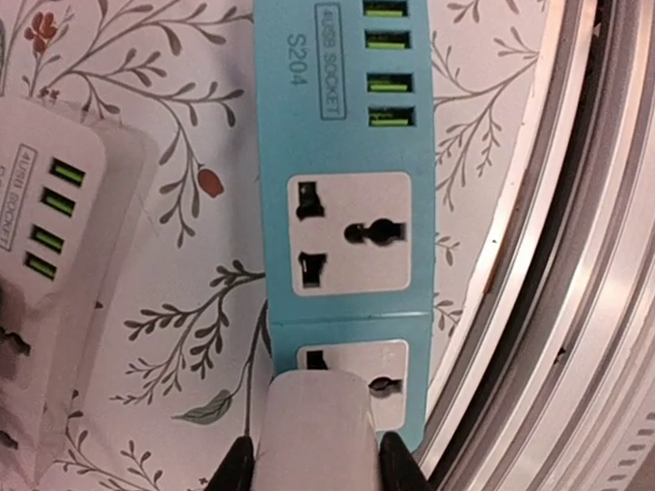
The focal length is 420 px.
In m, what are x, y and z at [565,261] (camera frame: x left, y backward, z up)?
(-0.103, -0.164, -0.007)

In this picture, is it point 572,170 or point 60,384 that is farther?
point 572,170

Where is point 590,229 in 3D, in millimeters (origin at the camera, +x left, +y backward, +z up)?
(-111, -156, 6)

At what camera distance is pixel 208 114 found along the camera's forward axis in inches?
5.28

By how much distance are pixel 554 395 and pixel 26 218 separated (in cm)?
22.2

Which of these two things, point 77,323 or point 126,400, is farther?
point 126,400

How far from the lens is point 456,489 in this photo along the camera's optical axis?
7.21 inches

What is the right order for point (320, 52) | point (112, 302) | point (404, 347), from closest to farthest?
point (320, 52) → point (404, 347) → point (112, 302)

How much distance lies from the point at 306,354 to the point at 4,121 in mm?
118

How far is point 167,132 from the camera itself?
0.134 m

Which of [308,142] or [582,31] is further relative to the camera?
[582,31]

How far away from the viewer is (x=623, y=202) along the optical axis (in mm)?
156

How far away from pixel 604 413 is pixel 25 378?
0.258 m

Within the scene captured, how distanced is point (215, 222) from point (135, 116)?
0.047 metres

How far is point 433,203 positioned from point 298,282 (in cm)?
4.4

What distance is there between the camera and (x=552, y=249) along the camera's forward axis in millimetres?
173

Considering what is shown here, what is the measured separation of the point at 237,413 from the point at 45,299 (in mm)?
86

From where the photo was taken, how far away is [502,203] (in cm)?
15.8

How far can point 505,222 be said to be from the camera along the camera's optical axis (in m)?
0.171

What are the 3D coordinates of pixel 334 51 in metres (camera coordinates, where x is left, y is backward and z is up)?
(-0.002, -0.105, 0.051)

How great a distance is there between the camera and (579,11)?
0.152 m

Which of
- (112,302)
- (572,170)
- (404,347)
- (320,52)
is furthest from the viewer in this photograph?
(572,170)

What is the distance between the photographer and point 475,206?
14.9cm
